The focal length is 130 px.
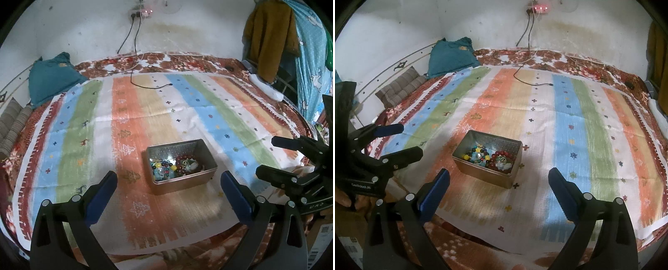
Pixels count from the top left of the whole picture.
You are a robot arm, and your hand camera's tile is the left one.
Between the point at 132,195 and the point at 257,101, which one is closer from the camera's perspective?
the point at 132,195

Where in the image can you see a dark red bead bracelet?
(180, 166)

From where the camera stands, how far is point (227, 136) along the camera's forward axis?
0.417 metres

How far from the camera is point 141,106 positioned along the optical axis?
48.7 cm

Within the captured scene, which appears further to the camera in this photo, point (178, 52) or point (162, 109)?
point (178, 52)

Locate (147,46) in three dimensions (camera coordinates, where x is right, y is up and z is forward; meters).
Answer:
(-0.176, 0.765, 0.871)

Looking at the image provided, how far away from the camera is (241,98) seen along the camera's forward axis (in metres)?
0.663

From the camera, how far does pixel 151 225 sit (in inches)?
8.18

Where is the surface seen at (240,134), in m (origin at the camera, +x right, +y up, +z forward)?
(0.275, 0.010, 0.436)

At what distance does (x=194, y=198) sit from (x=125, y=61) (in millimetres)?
995

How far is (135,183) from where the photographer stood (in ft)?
0.894

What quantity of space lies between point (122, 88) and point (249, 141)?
608mm

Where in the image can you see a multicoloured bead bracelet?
[161,169]

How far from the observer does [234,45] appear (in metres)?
0.986

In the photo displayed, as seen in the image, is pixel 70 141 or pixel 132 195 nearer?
pixel 132 195

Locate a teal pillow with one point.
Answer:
(49, 76)

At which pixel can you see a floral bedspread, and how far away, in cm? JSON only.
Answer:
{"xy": [187, 60], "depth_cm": 92.5}

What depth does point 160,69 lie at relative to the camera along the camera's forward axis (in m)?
0.792

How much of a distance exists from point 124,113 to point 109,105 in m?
0.086

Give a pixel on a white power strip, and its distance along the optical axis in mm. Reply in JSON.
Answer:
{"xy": [268, 89], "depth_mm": 790}

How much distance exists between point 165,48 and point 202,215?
1.174 metres

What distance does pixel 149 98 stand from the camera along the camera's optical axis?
0.533 m

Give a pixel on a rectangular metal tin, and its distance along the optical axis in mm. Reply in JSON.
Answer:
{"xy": [205, 175], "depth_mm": 256}
